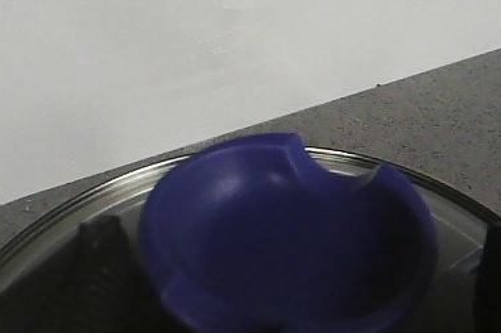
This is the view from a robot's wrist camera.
How far ahead of the fingertips, along the approach axis, is the blue cupped knob seen at x=289, y=244? Report lengths in inches. Leave out the unit.
Answer: 0.8
